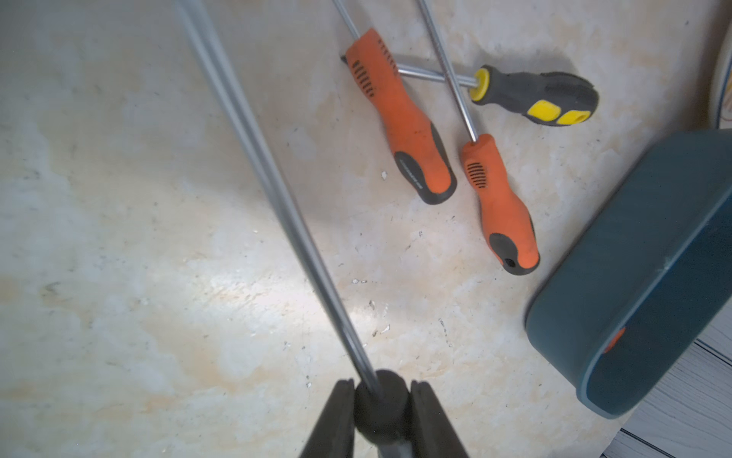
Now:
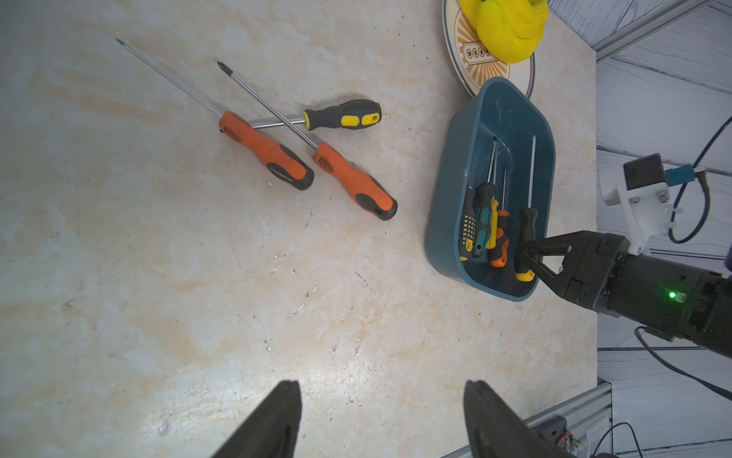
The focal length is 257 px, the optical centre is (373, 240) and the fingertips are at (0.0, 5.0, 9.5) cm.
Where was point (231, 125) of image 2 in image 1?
[369, 62]
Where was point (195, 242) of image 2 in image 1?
[253, 237]
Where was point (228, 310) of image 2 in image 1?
[274, 334]
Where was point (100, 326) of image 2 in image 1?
[97, 325]
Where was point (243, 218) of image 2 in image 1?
[330, 217]
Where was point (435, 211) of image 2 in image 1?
[566, 268]
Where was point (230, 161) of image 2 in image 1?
[339, 121]
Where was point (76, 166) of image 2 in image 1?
[77, 52]
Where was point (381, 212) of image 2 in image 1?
[515, 265]
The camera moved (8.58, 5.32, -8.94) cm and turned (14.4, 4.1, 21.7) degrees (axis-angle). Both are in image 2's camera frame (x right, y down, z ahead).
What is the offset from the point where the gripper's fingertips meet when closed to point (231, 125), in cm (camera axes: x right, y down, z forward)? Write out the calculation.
Same point in image 1: (369, 62)
Lens distortion: small
Corrected for the turn = (369, 62) rotated by (-14.4, -4.1, -21.7) degrees = (305, 157)
Shift in x = 305 - 231 = 74 px
Pixels from centre = 305 - 373 = -68 px
Depth = (focal length * move right - pixels from centre * move ahead) / shift = (257 * 8.58 - (-68) * (-8.94)) / 74 = (2205.06 - 607.92) / 74 = 1597.14 / 74 = 21.6 cm
Right of the camera: about -12.0 cm
Down from the camera: about -9.1 cm
From the fingertips = (right, down, depth) - fingertips = (-12.0, -9.1, 21.6) - (0.0, 5.0, 9.5) = (-12.0, -14.1, 12.1) cm
Between the fingers? no
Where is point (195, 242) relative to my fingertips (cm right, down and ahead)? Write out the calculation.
Same point in image 1: (253, 237)
Lens distortion: small
Corrected for the turn = (253, 237) rotated by (-14.4, -4.1, -21.7) degrees = (244, 356)
Shift in y = 356 - 242 = 114 px
Pixels from centre = 356 - 240 = 116 px
Depth = (focal length * move down - pixels from centre * move ahead) / shift = (257 * 5.32 - 116 * (-8.94)) / 114 = (1367.24 - (-1037.04)) / 114 = 2404.28 / 114 = 21.1 cm
Right of the camera = (x - centre x) * depth / focal length = (195 - 373) * 21.1 / 257 = -14.6 cm
Down from the camera = (y - centre y) * depth / focal length = (242 - 240) * 21.1 / 257 = 0.2 cm
From the fingertips = (right, down, depth) - fingertips = (-14.6, 0.2, 21.1) - (0.0, 5.0, 9.5) = (-14.6, -4.8, 11.6) cm
Between the fingers? no
